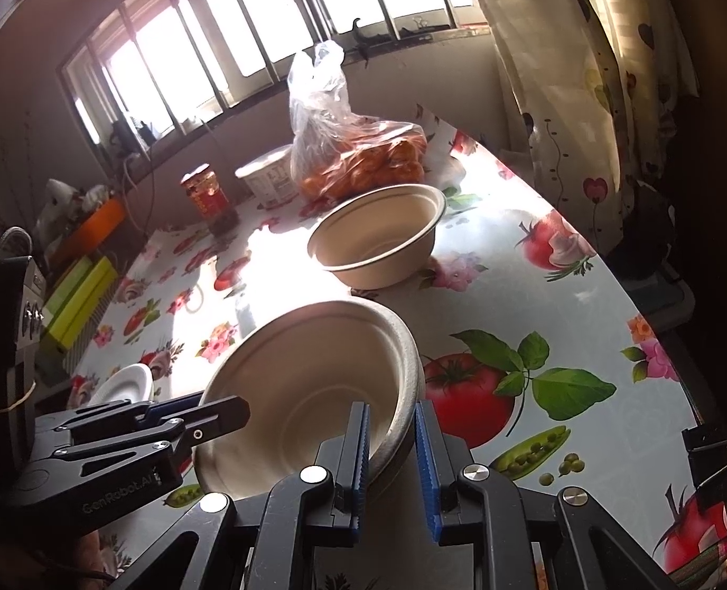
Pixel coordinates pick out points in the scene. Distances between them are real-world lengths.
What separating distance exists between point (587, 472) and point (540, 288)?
14.2cm

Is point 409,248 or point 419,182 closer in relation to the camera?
point 409,248

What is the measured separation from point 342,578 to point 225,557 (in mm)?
119

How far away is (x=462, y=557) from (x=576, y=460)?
0.078m

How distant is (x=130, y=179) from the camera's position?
2.346 ft

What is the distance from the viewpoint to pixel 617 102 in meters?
0.333

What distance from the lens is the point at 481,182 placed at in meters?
0.360

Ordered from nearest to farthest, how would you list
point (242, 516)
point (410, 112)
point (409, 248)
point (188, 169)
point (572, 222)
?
point (242, 516) → point (409, 248) → point (572, 222) → point (410, 112) → point (188, 169)

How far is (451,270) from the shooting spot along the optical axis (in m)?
0.271

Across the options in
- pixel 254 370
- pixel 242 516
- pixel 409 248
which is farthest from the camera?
pixel 409 248

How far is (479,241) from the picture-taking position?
0.945 ft

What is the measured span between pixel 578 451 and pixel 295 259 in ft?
1.134

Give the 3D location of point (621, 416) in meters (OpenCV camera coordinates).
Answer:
(0.144, 0.065, 0.130)

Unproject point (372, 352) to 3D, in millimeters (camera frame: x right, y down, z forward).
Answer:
(5, 32, 178)

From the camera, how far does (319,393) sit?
198 millimetres

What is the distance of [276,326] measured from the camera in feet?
0.652

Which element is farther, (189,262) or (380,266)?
(189,262)

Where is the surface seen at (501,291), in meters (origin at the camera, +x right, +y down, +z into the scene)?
(0.105, -0.005, 0.234)

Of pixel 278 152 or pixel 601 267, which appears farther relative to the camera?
pixel 278 152

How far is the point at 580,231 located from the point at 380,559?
0.517 m

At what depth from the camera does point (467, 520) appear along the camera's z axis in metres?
0.059

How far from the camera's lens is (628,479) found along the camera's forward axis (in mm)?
104

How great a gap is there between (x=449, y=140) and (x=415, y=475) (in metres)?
0.473
